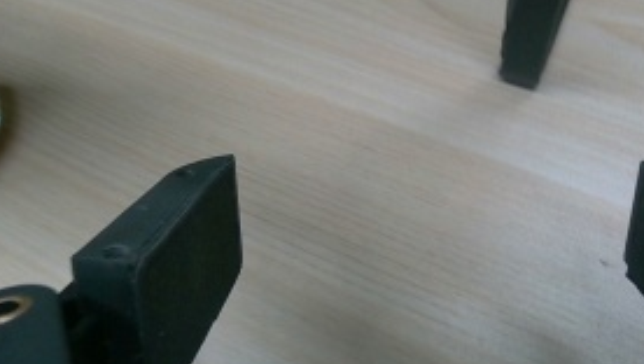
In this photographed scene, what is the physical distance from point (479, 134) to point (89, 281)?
0.153 metres

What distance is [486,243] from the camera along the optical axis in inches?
6.52

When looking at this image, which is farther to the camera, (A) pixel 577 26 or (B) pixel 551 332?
(A) pixel 577 26

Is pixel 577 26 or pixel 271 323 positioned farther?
pixel 577 26

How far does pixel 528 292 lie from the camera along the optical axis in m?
0.155

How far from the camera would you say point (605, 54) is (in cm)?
20.1

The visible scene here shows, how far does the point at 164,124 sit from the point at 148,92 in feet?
0.070

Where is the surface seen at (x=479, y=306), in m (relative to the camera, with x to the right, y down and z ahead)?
(0.049, 0.039, 0.155)

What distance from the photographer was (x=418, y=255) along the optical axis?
16.7 centimetres

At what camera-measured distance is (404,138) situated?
0.193m

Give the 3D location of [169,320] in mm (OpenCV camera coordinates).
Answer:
(-21, 20, 77)

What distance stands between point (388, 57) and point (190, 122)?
3.43 inches

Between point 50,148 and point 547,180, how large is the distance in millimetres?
192

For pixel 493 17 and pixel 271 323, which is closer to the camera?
pixel 271 323

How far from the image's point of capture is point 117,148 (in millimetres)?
209

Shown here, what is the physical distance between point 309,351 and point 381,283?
0.030 m

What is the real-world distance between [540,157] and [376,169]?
6.1 centimetres

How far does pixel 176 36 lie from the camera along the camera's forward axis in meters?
0.241

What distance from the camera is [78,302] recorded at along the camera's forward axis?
0.233ft

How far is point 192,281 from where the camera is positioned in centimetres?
8.3

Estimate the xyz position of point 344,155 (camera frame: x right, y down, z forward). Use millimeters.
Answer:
(9, -10, 193)
